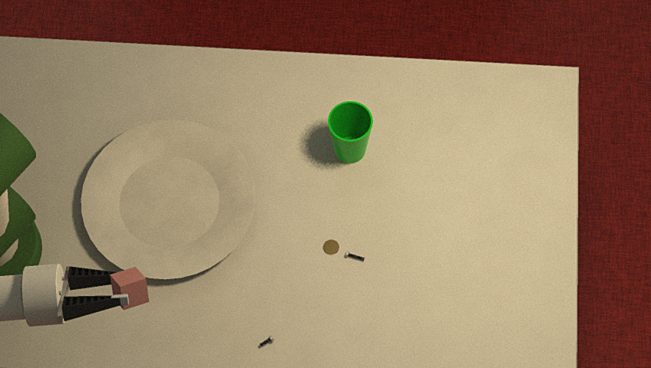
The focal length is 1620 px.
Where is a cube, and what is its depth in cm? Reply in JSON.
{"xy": [130, 287], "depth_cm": 194.7}
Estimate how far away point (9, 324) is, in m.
2.332
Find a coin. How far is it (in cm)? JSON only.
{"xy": [331, 247], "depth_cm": 237.2}
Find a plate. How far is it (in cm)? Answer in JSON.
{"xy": [168, 198], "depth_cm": 240.6}
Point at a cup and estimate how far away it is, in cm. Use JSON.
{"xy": [350, 130], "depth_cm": 242.9}
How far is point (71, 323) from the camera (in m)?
2.331
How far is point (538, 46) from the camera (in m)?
3.394
